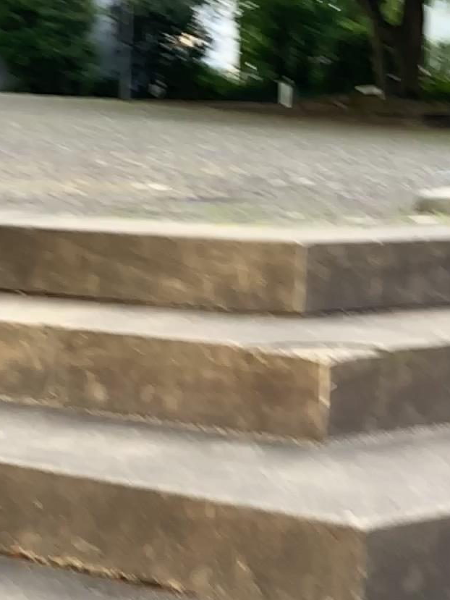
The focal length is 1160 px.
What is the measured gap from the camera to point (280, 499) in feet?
5.23

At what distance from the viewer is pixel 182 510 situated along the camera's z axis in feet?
5.25

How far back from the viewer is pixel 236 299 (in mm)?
2274

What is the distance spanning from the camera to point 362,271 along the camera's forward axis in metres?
2.36

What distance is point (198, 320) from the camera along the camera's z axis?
84.2 inches

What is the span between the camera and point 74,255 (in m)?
2.43

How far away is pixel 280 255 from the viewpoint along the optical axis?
2320mm
